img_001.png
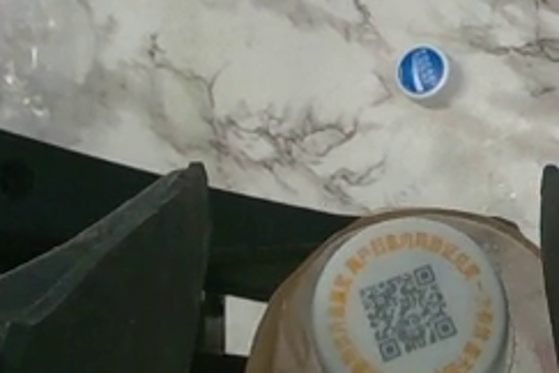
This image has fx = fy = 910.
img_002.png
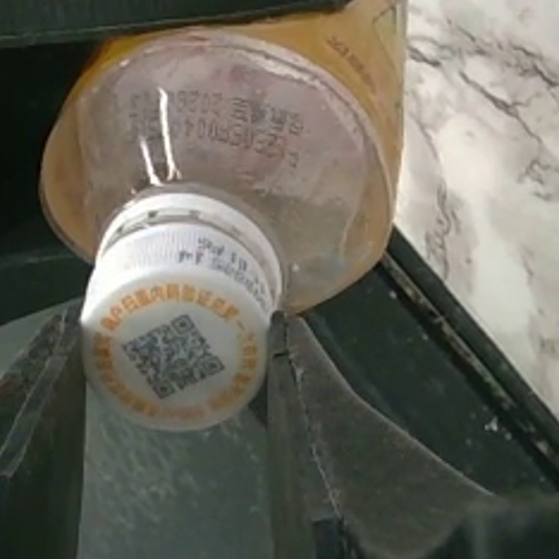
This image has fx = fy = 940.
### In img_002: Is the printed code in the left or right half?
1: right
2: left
2

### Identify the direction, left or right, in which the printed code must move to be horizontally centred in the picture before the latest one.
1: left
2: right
1

